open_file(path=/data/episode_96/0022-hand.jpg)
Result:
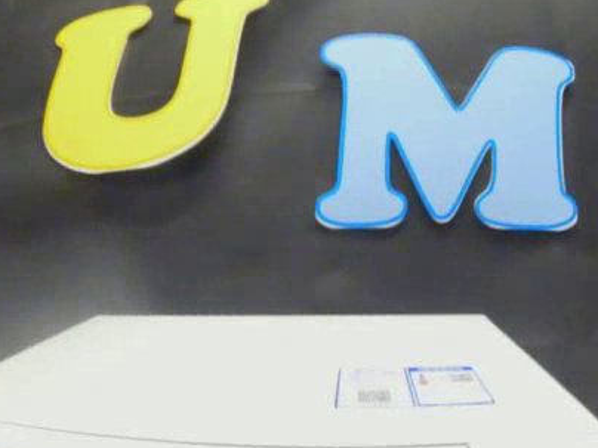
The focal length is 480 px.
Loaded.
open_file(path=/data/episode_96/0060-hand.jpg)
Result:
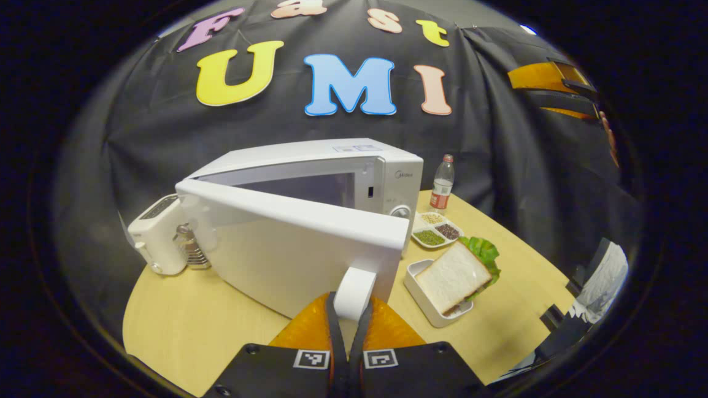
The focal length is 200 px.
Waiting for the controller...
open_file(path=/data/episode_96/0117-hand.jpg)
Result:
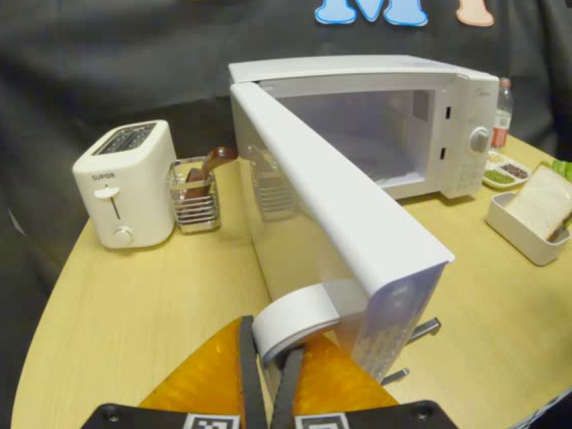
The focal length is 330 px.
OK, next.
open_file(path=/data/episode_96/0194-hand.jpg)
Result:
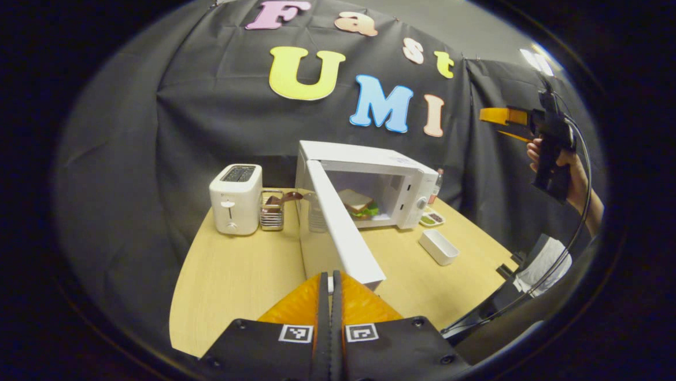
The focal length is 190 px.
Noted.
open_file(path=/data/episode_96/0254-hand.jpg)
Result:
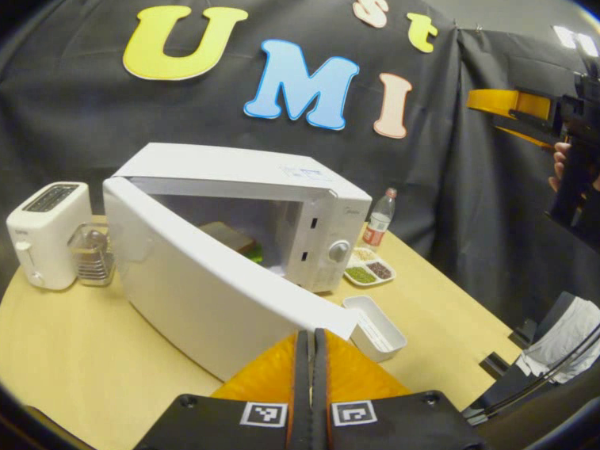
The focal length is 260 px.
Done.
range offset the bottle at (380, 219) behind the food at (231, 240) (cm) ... 18.7
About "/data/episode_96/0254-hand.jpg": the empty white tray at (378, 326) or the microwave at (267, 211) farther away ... microwave
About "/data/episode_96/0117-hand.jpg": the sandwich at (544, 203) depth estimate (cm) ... 40.6
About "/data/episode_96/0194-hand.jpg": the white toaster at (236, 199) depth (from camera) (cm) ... 44.0
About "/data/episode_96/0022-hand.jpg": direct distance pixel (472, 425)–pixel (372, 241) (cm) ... 41.9
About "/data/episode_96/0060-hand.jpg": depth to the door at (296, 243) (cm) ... 15.2
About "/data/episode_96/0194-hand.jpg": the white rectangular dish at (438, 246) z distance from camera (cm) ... 51.7
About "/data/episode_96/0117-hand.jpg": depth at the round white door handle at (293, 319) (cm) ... 12.9
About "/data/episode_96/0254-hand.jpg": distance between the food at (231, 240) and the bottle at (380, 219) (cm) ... 43.1
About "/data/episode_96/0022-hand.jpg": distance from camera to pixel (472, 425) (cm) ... 19.7
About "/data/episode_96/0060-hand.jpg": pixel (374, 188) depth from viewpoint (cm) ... 36.5
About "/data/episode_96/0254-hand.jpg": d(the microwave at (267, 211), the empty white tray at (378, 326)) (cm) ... 38.9
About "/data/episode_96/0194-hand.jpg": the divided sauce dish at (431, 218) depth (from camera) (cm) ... 77.2
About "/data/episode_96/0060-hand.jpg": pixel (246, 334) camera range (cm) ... 23.3
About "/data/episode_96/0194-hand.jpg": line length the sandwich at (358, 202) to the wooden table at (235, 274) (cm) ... 48.6
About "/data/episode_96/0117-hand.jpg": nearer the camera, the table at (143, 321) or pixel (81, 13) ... table at (143, 321)
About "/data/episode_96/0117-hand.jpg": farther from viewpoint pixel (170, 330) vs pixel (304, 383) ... pixel (170, 330)
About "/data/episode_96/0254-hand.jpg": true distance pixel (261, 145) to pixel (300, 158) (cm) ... 19.2
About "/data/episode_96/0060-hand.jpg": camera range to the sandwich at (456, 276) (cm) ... 28.4
